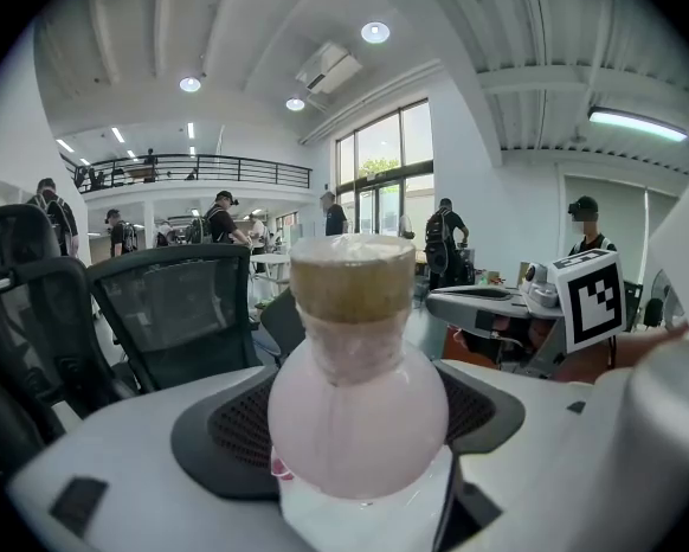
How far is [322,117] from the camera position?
456.0 centimetres

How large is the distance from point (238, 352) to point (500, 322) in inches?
31.51

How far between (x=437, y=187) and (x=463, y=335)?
386.9 centimetres

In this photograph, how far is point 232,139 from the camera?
388.7 cm

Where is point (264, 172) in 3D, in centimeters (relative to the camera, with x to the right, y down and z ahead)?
(-247.0, -319.3, 483.4)

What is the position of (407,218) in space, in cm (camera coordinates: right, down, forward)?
(151.6, -139.2, 404.5)

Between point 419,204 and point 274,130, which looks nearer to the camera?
point 419,204

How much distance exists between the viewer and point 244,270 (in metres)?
0.53

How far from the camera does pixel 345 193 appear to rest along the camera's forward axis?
17.586ft

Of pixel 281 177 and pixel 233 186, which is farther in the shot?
pixel 281 177

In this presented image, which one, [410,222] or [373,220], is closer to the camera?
[410,222]

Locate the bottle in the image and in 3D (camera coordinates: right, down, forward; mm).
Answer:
(358, 406), at (4, 44, 51)

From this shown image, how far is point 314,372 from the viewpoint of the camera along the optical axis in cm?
6.1

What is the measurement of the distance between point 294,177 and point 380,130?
3159mm

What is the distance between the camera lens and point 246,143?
166.03 inches

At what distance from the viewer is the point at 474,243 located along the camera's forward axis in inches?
112.61

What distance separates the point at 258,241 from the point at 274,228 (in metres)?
2.87

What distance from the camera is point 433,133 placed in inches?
112.19
